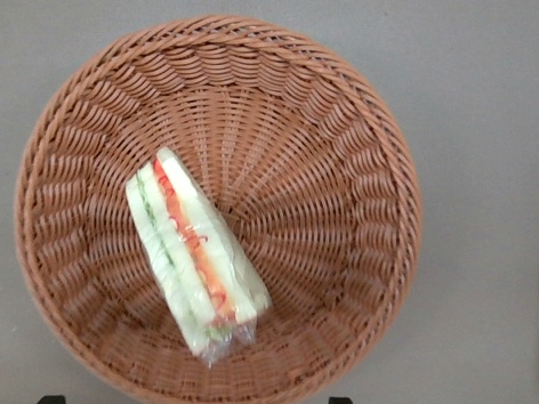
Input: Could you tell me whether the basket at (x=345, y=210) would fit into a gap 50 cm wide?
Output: Yes
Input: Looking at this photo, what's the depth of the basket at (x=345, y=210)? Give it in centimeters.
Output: The depth is 35.5 cm.
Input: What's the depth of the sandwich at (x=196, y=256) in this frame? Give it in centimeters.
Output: About 27.8 cm.
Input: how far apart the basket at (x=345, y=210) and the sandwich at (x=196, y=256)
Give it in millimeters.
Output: My estimate is 141 mm.
